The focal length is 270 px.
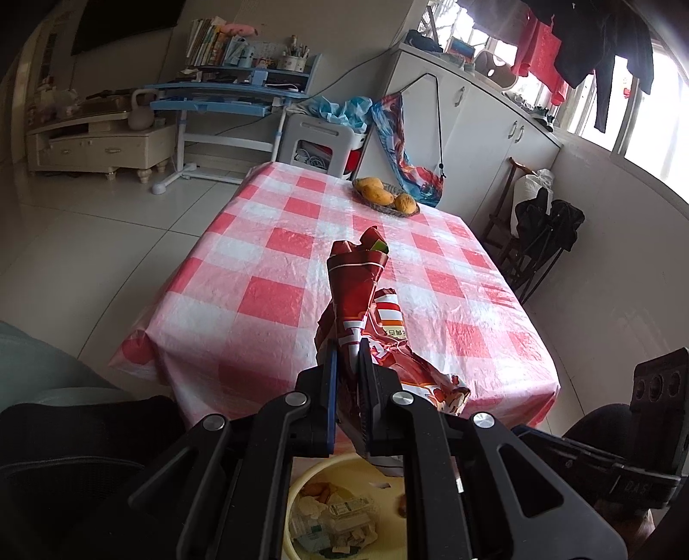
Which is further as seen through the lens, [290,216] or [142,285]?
[142,285]

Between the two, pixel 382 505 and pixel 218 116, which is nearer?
pixel 382 505

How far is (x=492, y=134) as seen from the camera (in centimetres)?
115.7

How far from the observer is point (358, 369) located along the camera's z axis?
0.354 ft

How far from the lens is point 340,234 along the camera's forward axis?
384mm

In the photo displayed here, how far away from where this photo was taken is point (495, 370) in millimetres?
256

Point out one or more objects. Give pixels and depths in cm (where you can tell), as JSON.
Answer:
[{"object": "yellow bin", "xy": [321, 472]}, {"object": "table", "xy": [267, 302], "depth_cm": 24.3}, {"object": "white stool", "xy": [319, 144], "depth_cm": 119.6}, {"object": "blue desk", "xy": [224, 93], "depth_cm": 85.3}]

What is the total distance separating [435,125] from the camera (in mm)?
1145

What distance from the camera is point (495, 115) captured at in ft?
3.553

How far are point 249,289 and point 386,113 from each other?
3.980 feet

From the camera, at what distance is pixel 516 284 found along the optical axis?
1305mm

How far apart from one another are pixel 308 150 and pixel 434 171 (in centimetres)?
68.6

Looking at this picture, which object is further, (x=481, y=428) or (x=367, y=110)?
(x=367, y=110)

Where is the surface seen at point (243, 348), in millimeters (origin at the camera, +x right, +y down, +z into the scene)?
(-78, 54, 197)

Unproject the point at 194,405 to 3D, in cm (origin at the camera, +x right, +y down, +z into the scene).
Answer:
(-15.4, 13.0, 22.3)

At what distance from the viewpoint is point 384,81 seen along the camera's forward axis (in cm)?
110.1

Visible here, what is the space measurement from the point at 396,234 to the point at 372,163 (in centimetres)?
99.4

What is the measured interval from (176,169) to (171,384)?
5.000 ft
